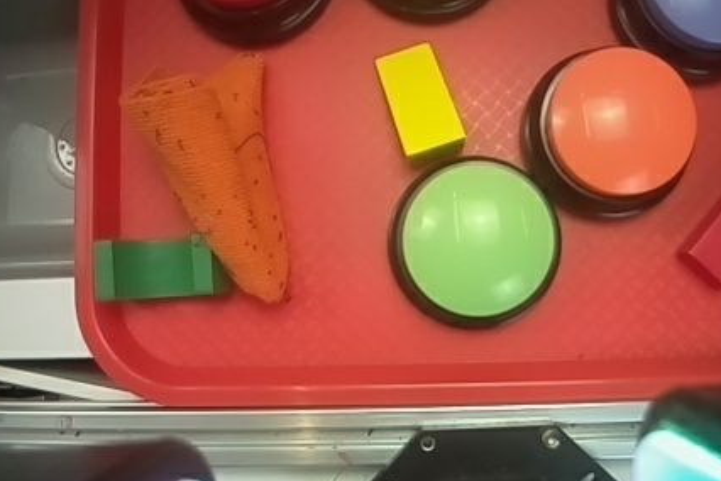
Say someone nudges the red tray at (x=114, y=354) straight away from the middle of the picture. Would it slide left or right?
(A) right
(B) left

(B) left

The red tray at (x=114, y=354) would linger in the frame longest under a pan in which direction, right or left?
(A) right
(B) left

(B) left

